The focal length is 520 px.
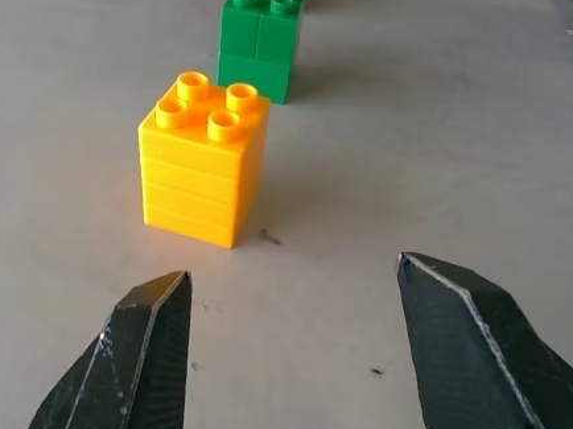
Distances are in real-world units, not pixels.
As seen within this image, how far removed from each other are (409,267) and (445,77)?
209mm

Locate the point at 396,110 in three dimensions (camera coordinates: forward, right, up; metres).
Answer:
(0.252, 0.051, 0.048)

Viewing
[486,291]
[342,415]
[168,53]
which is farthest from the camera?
[168,53]

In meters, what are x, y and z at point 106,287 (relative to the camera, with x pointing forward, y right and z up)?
(0.154, -0.055, -0.022)

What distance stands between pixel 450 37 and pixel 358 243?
0.627 ft

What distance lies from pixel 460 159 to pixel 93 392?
0.199m

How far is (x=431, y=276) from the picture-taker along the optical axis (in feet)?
0.293

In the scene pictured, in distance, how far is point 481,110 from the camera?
10.33 inches

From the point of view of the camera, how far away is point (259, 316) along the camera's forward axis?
154mm

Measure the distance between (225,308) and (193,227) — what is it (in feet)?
0.107

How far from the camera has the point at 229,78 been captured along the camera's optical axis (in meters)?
0.239

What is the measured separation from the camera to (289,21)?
0.726 ft

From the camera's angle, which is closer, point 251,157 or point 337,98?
point 251,157

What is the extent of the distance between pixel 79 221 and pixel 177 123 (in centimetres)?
4.9

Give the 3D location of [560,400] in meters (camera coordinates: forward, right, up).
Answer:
(0.062, 0.033, -0.022)

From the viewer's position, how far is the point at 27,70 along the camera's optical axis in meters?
0.237

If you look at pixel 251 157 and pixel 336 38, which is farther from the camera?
pixel 336 38

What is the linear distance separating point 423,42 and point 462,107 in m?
0.067

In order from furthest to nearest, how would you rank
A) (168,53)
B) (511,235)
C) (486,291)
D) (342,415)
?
1. (168,53)
2. (511,235)
3. (342,415)
4. (486,291)

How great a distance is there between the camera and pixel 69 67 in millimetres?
244

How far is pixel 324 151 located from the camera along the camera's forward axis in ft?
0.722

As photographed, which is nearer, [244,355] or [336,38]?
[244,355]

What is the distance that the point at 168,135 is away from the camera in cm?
15.6
